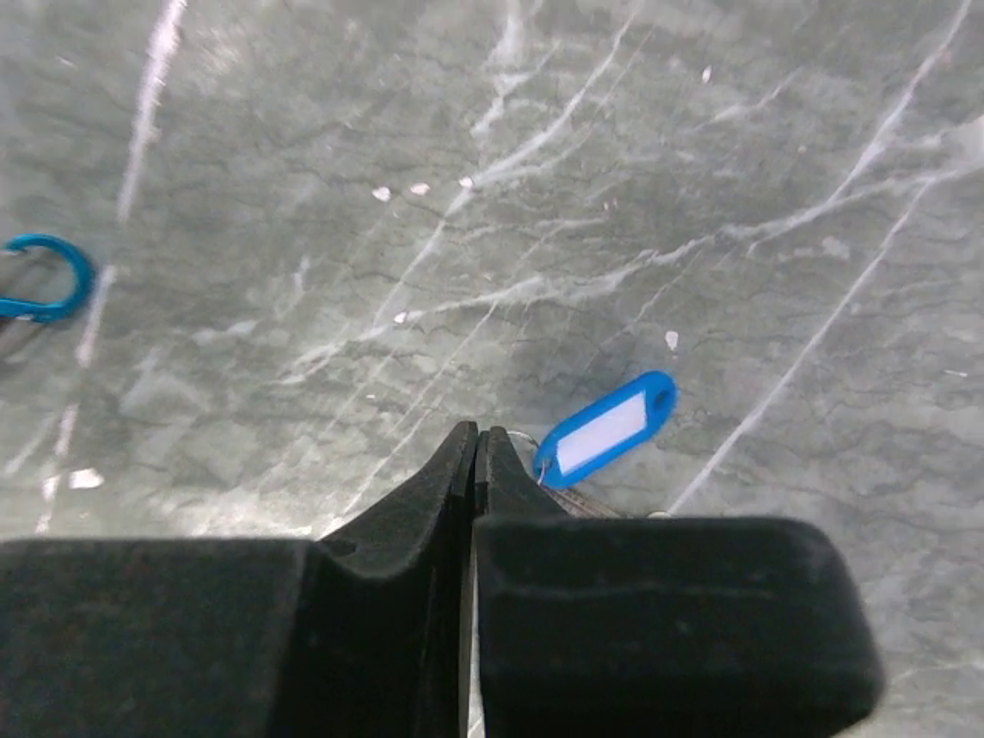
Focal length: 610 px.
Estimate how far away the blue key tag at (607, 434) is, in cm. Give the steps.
True span ≈ 1.7 cm
Opposite edges: (590, 405), (620, 455)
Span in pixels = sqrt((620 - 590)^2 + (455 - 405)^2) = 58 px
Distance = focal length * true span / span in pixels = 610 * 1.7 / 58 = 17.9 cm
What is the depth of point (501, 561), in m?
0.037
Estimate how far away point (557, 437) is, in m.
0.173
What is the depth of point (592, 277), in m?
0.174
